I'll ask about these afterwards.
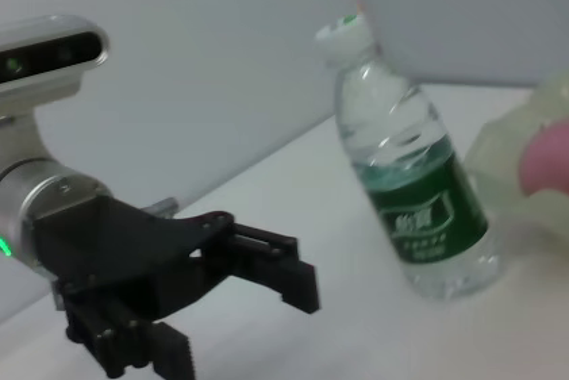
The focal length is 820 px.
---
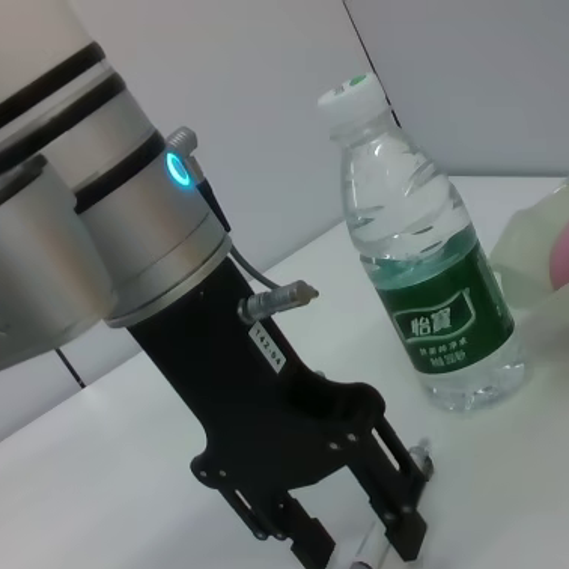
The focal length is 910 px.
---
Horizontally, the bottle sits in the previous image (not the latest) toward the right.
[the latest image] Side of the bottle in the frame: right.
